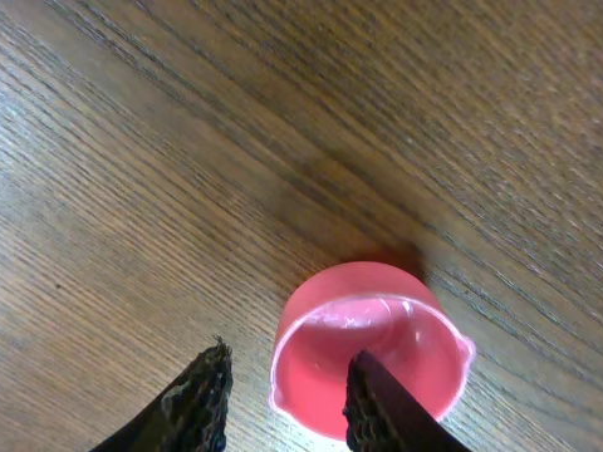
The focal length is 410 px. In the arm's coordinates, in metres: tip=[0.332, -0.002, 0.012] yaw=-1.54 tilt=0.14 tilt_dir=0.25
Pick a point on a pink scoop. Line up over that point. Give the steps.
Pink scoop: pixel (366, 319)
Going straight down, the gripper lands at: (295, 324)
Error right in the picture: about 0.020 m
Error up in the picture: about 0.001 m
Picture right, in the arm's axes = (cos(yaw), sin(yaw)) = (cos(-1.54), sin(-1.54)) = (0.031, -1.000)
Picture up, in the arm's axes = (-sin(yaw), cos(yaw)) = (1.000, 0.031)
Move = error right * picture right + error up * picture up = 0.020 * (0.031, -1.000) + 0.001 * (1.000, 0.031) = (0.002, -0.020) m
Goal = tip + move = (0.332, -0.002) + (0.002, -0.020) = (0.334, -0.022) m
Length of the move = sqrt(0.002^2 + (-0.020)^2) = 0.02010 m
Lined up before moving (within 0.02 m)? 0.02010 >= 0.02, so no
